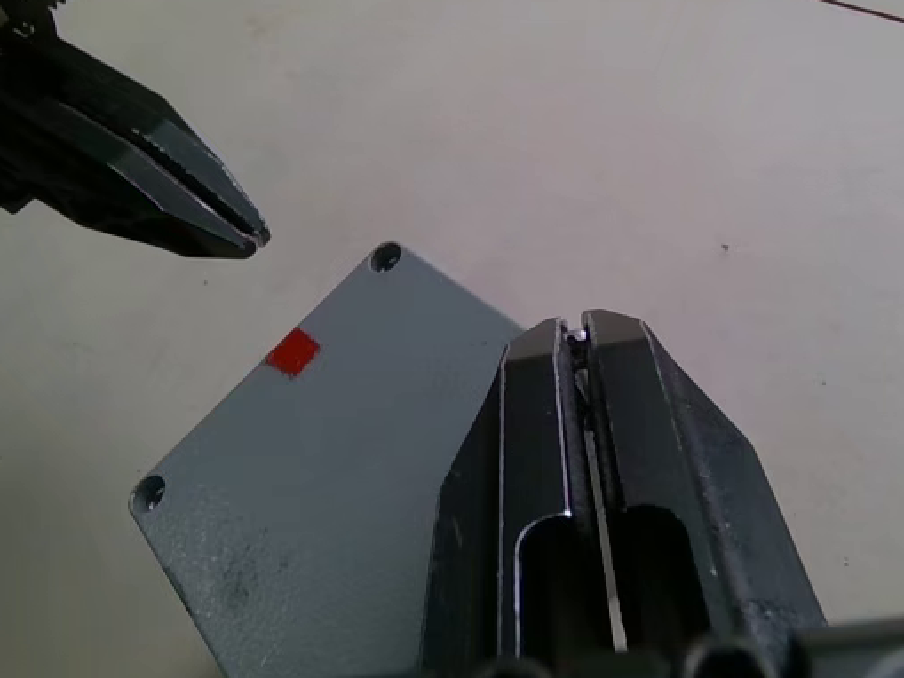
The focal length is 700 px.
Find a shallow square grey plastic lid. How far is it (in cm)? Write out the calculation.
Pixel: (288, 522)
Endpoints: (208, 642), (519, 331)
Apparent span = √((519 − 208)² + (642 − 331)²) = 440 px
Real span ≈ 7.3 cm
Distance = focal length × real span ÷ apparent span = 700 × 7.3 ÷ 440 = 11.6 cm
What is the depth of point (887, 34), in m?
0.231
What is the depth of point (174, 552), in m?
0.121
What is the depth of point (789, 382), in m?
0.166
